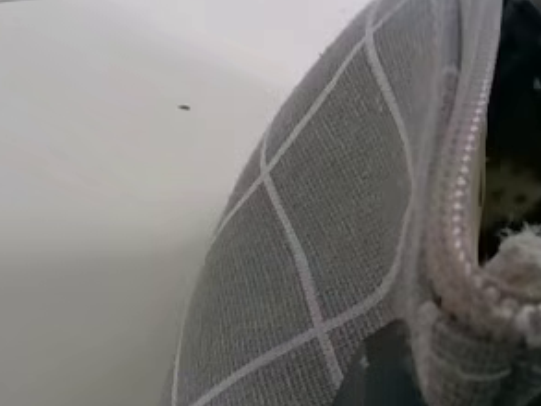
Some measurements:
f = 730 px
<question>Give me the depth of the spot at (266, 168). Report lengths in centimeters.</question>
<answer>14.7 centimeters.</answer>
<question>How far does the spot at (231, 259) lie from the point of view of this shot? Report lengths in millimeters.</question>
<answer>It's roughly 140 millimeters from the lens.</answer>
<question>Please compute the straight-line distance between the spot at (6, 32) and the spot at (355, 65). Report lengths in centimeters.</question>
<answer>About 18.2 centimeters apart.</answer>
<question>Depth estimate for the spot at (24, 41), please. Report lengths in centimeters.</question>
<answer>That's 27.7 centimeters.</answer>
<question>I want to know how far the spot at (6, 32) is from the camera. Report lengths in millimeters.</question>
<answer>Roughly 278 millimeters from the viewpoint.</answer>
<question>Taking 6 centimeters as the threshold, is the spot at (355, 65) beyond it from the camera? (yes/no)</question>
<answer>yes</answer>
